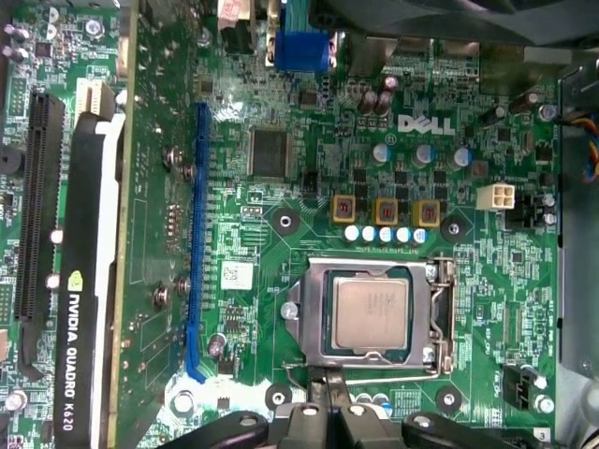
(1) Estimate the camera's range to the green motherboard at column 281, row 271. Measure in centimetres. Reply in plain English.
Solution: Along the camera's viewing axis, the green motherboard at column 281, row 271 is 15.9 cm out.
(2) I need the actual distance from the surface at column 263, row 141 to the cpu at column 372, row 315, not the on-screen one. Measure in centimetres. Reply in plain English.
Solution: The surface at column 263, row 141 and the cpu at column 372, row 315 sit about 8.8 cm from each other.
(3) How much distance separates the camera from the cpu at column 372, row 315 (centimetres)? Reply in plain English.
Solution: The cpu at column 372, row 315 sits 15.6 cm from the camera.
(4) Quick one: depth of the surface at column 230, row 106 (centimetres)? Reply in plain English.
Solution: The surface at column 230, row 106 is at a depth of 16.0 cm.
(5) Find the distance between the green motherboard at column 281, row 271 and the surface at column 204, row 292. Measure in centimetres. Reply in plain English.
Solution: The real-world distance between the green motherboard at column 281, row 271 and the surface at column 204, row 292 is approximately 3.3 cm.
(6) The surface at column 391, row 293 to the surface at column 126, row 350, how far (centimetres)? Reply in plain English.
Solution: A straight line from the surface at column 391, row 293 to the surface at column 126, row 350 would be 10.6 cm long.
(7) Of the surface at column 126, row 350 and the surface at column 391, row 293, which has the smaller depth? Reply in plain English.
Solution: In the comparison between the surface at column 126, row 350 and the surface at column 391, row 293, the closer to the camera is the surface at column 126, row 350.
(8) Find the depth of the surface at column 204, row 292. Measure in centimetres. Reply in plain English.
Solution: The depth of the surface at column 204, row 292 is 15.6 cm.
